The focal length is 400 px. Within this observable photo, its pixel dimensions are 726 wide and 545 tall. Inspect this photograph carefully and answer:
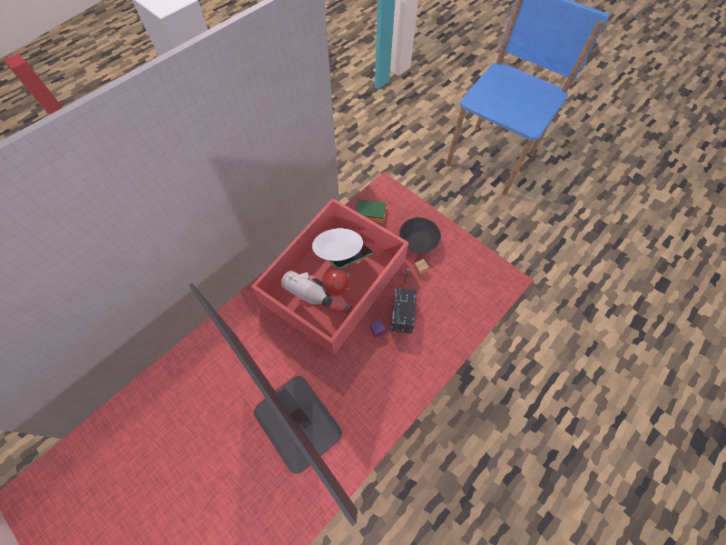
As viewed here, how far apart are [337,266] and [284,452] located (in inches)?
21.33

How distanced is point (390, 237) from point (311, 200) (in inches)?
26.77

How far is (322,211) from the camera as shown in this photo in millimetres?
1324

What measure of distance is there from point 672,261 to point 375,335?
189.8 cm

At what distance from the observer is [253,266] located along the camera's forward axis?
1.84 m

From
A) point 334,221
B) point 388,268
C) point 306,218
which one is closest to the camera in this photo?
point 388,268

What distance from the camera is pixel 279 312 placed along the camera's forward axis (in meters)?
1.24

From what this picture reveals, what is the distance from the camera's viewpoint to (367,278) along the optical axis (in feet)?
4.40

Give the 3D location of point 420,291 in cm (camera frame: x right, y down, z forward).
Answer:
(18.9, 6.1, 132.5)

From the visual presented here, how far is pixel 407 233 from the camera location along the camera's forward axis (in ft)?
4.64

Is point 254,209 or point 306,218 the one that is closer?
point 254,209

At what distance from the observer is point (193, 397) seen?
3.826ft

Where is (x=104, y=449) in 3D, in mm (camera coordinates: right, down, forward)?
(-705, 482, 1102)

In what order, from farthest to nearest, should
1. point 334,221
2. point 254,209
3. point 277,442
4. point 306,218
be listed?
point 306,218 > point 254,209 > point 334,221 > point 277,442

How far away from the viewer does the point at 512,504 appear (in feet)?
5.41

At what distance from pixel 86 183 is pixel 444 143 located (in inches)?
80.64

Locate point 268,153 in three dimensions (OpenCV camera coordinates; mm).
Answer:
(-337, -424, 1434)

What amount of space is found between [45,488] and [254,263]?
1038 millimetres

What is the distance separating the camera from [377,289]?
1.25 meters

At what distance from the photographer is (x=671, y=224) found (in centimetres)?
228.4

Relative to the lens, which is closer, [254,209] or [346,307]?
[346,307]

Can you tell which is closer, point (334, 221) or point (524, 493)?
point (334, 221)

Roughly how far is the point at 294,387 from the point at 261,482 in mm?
255
